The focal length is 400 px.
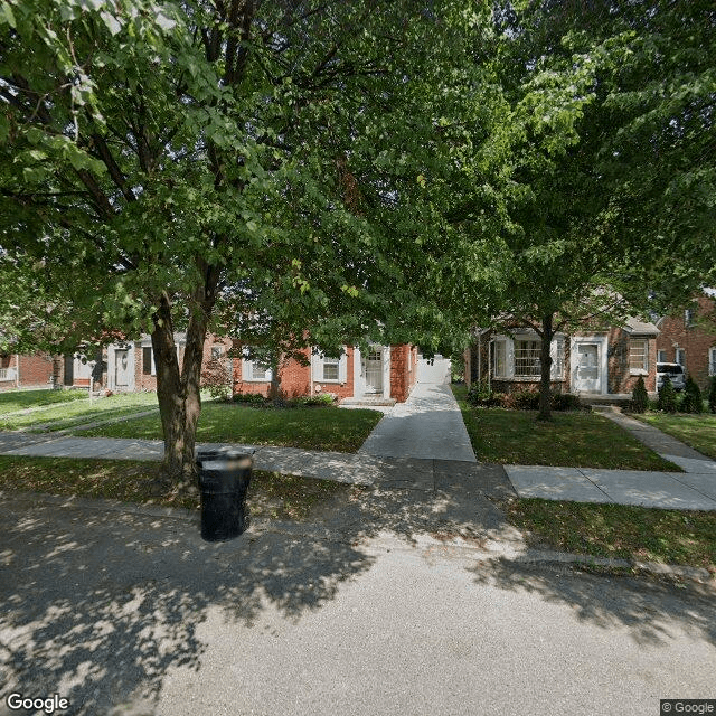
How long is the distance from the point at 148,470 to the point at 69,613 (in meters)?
4.37

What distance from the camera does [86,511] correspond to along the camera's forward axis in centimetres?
614

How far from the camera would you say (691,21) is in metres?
5.68

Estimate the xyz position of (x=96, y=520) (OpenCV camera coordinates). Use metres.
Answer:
(-3.81, 2.37, 5.80)

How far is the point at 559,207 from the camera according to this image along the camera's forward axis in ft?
18.7

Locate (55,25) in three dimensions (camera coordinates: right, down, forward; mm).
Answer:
(-2500, -2750, 3289)

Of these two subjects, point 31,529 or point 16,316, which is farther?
point 16,316

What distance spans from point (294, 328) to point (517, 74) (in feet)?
17.5

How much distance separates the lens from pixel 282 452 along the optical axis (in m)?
9.41

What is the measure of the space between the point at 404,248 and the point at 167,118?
3.42 m

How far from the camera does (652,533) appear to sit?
5316 mm

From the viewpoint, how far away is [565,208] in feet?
19.4

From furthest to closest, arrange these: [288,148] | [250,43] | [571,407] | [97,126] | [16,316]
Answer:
1. [571,407]
2. [16,316]
3. [288,148]
4. [250,43]
5. [97,126]

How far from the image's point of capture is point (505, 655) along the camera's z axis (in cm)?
324

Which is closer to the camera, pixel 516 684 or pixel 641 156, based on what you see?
pixel 516 684

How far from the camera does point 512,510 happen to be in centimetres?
607

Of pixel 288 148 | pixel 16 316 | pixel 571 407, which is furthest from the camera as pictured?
pixel 571 407

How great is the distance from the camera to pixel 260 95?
16.7ft

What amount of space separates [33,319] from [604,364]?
23.3m

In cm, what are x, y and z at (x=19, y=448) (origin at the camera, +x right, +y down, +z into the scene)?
(-830, 221, 977)

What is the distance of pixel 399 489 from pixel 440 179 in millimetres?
5039

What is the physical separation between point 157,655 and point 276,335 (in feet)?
19.8

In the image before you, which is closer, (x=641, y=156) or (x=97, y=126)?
(x=97, y=126)
